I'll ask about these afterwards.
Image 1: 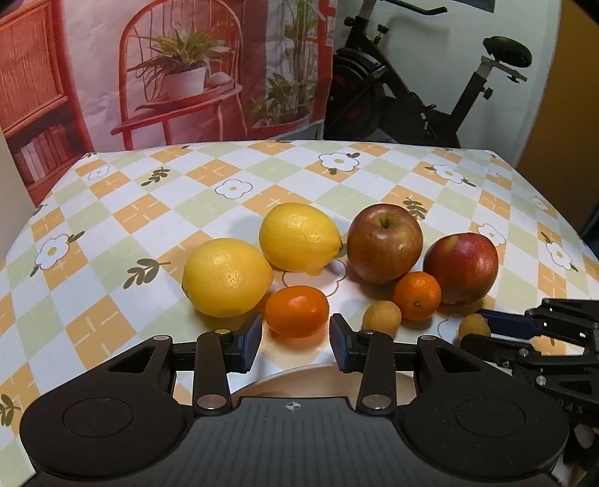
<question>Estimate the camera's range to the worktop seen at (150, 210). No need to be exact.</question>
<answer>11 inches.</answer>
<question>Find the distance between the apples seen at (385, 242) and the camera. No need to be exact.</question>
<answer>8 inches.</answer>
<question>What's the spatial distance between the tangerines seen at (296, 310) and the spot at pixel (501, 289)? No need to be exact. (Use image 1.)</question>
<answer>9 inches.</answer>
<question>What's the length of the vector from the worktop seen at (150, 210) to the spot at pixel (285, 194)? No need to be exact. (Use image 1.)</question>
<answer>6 inches.</answer>
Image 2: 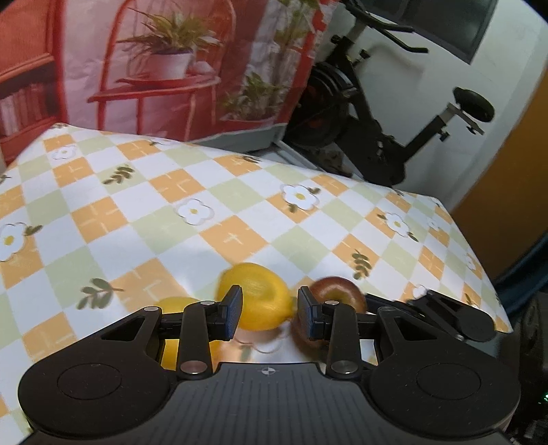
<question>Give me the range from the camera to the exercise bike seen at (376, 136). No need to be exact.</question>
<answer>39 inches.</answer>
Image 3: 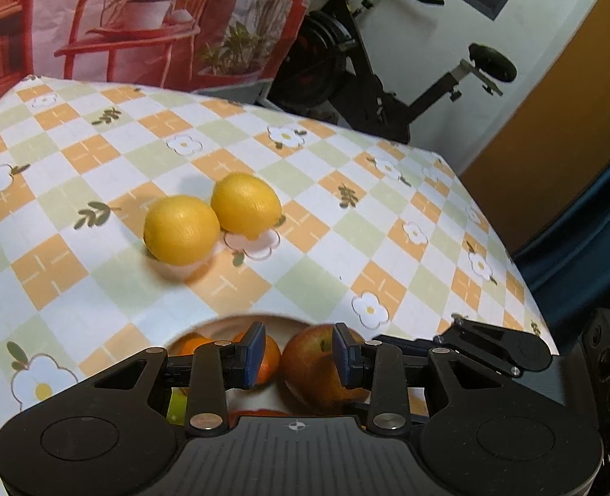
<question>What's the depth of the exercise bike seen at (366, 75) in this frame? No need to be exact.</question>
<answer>44 inches.</answer>
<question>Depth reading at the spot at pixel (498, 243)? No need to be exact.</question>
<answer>21 inches.</answer>
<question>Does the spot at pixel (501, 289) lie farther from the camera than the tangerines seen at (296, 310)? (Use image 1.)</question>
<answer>Yes.</answer>
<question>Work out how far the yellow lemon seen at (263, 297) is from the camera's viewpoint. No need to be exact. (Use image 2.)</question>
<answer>7 inches.</answer>
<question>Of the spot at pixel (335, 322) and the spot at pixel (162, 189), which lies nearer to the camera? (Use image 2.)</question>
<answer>The spot at pixel (335, 322).</answer>
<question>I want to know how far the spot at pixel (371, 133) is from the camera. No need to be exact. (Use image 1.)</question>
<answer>49 inches.</answer>
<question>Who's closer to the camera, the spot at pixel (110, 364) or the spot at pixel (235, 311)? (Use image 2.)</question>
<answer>The spot at pixel (110, 364).</answer>
